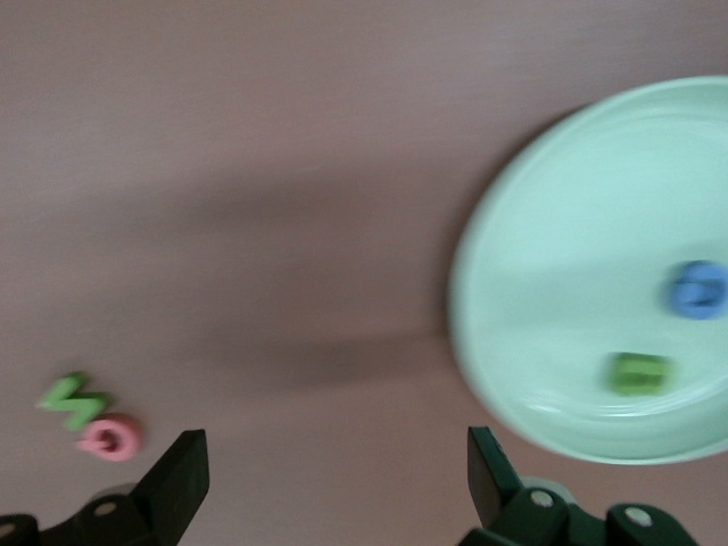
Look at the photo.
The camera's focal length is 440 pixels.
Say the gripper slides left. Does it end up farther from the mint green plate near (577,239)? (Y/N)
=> Y
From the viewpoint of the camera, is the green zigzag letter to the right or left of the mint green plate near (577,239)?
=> left
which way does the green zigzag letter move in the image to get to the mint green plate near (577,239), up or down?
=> up
